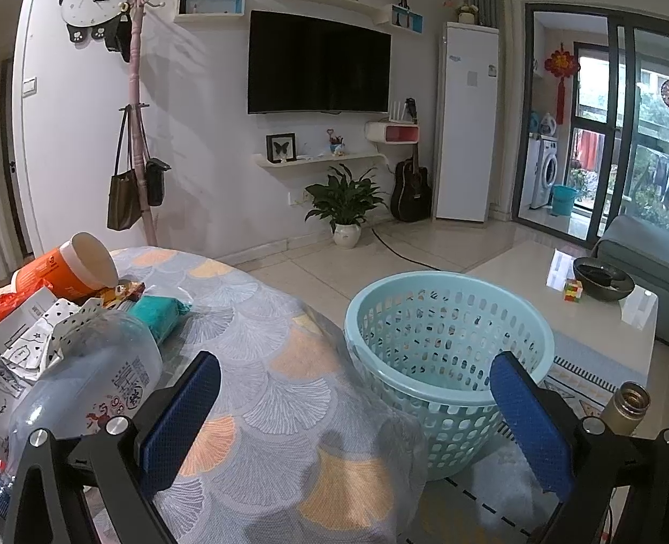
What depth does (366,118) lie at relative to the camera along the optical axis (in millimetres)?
2154

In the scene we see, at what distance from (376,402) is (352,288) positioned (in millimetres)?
1541

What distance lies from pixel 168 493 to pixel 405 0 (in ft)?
9.318

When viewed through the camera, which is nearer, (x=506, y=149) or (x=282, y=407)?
(x=282, y=407)

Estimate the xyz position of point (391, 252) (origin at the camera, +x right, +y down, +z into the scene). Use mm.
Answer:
(369, -129, 2131)

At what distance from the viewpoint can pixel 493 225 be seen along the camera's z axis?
2663 mm

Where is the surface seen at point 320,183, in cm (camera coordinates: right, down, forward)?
(-9.7, -58.8, 213.7)

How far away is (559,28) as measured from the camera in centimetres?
241.2

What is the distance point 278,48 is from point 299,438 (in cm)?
194.2

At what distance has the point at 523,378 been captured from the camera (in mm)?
78

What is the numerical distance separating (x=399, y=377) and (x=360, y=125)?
85.35 inches

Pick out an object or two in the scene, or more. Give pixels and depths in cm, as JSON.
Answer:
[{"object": "basket", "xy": [446, 346], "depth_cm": 53.2}]

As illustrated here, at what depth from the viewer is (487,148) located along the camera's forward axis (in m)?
2.310

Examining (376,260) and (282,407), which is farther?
(376,260)

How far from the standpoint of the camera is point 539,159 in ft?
9.512

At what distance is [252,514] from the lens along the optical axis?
0.406ft

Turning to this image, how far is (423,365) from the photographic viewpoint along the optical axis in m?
0.547
